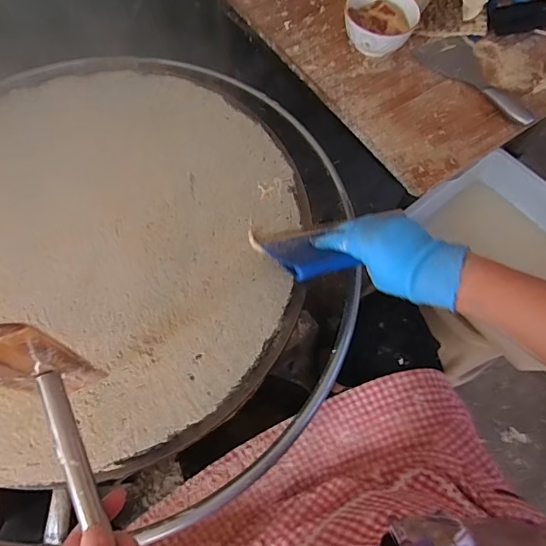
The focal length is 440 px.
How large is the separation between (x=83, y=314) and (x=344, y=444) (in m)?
0.376

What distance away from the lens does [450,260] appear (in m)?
0.401

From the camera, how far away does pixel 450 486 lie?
47.3 cm

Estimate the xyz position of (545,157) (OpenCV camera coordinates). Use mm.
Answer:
(900, -382, 1452)

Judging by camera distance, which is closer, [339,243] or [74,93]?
[339,243]

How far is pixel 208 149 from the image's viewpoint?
0.624 m

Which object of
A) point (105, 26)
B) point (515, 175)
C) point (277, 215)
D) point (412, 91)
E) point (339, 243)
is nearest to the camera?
point (339, 243)

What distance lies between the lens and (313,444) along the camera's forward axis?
0.596 metres

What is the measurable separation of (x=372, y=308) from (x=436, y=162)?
0.241 meters

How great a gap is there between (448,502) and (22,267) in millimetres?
557

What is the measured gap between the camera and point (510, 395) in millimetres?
1041

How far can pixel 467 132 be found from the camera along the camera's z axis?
2.255 ft

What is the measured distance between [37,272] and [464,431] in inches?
22.22

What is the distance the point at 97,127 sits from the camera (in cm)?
63.1

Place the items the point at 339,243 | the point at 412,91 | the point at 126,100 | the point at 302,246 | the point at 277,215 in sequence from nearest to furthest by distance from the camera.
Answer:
the point at 339,243, the point at 302,246, the point at 277,215, the point at 126,100, the point at 412,91

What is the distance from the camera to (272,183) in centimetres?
60.1

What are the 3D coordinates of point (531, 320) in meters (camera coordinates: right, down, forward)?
(0.220, 0.040, 0.377)

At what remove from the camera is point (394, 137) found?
674 mm

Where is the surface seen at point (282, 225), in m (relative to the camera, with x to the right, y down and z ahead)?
(0.013, -0.063, 0.578)

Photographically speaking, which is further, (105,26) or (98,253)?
(105,26)

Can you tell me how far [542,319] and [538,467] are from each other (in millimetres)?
850

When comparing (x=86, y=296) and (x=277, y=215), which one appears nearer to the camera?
(x=86, y=296)

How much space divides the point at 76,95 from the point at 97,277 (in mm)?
306
